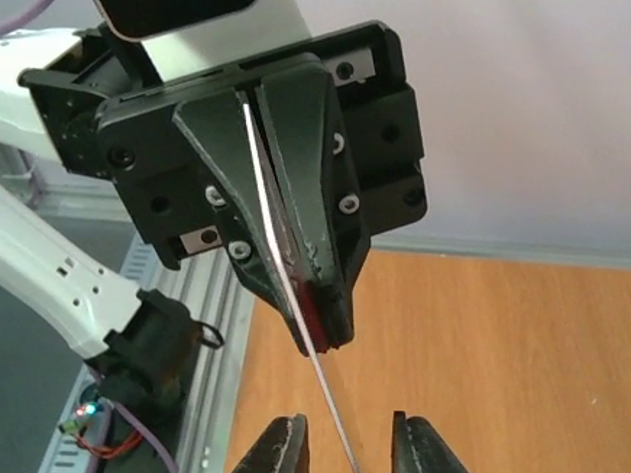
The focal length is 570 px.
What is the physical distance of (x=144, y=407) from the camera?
1.763 ft

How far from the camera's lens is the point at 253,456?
0.075 m

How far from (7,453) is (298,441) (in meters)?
0.588

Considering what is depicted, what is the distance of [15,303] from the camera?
681 mm

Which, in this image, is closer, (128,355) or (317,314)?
(317,314)

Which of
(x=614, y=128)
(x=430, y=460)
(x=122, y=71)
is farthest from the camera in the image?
(x=614, y=128)

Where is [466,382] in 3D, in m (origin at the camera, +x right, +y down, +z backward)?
(0.169, 0.163, -0.624)

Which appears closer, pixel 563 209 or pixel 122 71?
pixel 122 71

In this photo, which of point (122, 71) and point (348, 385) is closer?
point (122, 71)

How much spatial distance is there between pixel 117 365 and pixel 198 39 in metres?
0.373

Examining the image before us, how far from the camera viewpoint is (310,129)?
0.149 m

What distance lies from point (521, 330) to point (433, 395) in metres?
0.147

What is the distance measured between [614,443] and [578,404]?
0.052m

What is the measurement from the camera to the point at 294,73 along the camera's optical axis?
0.529 feet

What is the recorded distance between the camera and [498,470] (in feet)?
1.825

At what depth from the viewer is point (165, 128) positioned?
0.560 ft

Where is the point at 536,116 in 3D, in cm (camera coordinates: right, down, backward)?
(26.4, -14.3, -66.7)

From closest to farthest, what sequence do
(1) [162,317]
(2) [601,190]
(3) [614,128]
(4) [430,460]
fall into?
(4) [430,460] < (1) [162,317] < (3) [614,128] < (2) [601,190]

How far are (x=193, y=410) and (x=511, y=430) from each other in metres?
0.335

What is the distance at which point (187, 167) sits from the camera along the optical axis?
0.187 meters

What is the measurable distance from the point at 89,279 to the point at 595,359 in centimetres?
55.3

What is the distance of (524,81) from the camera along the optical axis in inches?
25.05

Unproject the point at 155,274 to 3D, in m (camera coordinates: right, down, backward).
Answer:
(-0.198, 0.047, -0.720)
